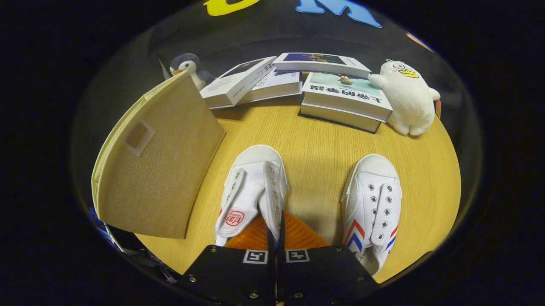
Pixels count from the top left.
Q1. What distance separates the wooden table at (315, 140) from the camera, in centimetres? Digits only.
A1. 24.5

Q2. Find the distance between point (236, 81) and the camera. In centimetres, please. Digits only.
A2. 24.8

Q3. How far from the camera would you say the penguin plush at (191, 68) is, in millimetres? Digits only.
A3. 262

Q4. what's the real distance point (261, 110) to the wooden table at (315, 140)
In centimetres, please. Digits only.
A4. 16.5

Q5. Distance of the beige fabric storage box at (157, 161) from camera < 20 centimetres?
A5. yep

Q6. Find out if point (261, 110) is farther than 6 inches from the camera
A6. yep

